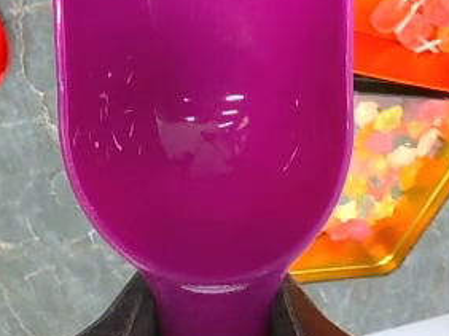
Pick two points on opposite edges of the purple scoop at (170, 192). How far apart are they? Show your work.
Actual size ≈ 5.2 cm
Opposite edges: (75, 192), (339, 192)
Apparent size = 339 − 75 = 264 px
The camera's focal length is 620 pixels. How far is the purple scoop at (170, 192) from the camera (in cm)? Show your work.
Depth = focal length × actual size ÷ apparent size = 620 × 5.2 ÷ 264 = 12.2 cm
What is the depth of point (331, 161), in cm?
12.3
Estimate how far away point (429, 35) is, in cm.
38.5
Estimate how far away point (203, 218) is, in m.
0.121
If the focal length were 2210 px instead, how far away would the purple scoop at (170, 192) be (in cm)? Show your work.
Depth = focal length × actual size ÷ apparent size = 2210 × 5.2 ÷ 264 = 43.5 cm
